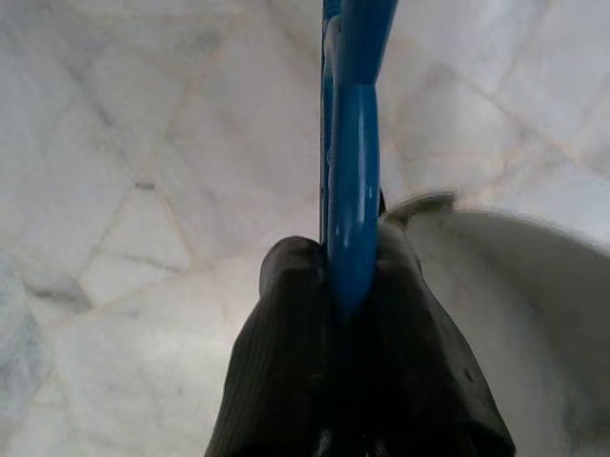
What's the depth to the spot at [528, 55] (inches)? It's 24.0 in away.
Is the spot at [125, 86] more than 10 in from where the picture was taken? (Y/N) Y
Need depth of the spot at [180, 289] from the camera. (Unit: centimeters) It's about 65.9 cm away.
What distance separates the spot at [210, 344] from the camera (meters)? About 0.670 m from the camera.
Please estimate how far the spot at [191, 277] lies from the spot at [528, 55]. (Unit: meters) They're about 0.656 m apart.
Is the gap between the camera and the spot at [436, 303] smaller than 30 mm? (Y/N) N
